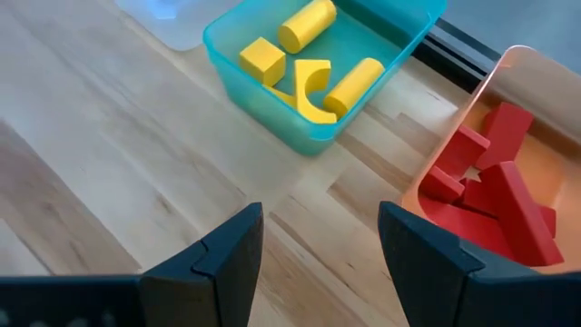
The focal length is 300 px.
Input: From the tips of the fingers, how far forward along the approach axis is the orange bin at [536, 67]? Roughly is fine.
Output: 6 in.
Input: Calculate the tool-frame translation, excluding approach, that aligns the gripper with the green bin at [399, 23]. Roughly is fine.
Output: Right by 4 in / up by 3 in.
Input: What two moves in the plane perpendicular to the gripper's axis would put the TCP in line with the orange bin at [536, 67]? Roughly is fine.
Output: Right by 7 in / up by 2 in.
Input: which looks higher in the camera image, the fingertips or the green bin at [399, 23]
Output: The green bin at [399, 23].
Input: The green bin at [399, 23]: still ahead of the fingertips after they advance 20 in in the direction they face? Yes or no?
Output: No.
